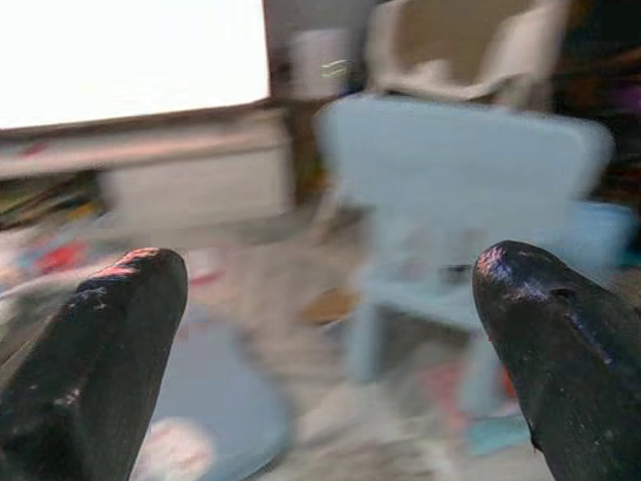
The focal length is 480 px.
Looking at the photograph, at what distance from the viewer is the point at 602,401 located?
6.5 centimetres

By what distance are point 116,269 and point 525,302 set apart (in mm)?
71

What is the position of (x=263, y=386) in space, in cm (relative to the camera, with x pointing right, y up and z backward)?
(-11.4, -28.7, -92.9)

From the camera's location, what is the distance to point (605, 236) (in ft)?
3.161

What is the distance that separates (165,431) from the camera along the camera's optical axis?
86.5cm

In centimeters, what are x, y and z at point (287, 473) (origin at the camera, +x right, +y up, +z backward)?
(-6.1, -42.7, -86.4)

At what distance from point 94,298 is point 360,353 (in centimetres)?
93.5

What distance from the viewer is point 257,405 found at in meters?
0.896

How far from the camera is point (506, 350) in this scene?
92mm

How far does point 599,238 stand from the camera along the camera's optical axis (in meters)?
0.960

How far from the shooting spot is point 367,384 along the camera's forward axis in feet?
3.326

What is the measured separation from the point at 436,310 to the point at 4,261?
3.289ft

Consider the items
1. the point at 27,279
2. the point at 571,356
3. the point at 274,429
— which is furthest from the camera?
the point at 27,279

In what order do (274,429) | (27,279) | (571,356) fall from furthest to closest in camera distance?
1. (27,279)
2. (274,429)
3. (571,356)

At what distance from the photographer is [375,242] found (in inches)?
33.54

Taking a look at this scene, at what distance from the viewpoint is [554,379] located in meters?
0.075

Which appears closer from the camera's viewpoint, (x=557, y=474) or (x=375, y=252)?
(x=557, y=474)

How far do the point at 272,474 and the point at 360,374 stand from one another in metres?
0.264

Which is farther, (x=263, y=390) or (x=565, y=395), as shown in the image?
(x=263, y=390)

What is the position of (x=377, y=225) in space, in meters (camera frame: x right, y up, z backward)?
(0.098, 0.025, -0.830)

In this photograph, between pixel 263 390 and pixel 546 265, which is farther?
pixel 263 390

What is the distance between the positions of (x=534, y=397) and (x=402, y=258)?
0.786 metres
